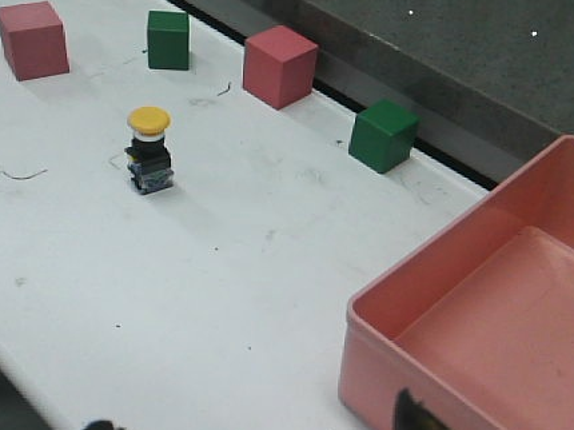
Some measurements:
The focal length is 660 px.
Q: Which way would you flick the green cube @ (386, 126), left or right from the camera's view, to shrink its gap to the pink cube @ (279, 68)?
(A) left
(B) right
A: A
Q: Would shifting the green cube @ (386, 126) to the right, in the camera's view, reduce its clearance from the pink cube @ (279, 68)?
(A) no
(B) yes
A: A
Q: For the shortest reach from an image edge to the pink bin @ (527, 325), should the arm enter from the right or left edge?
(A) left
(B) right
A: B
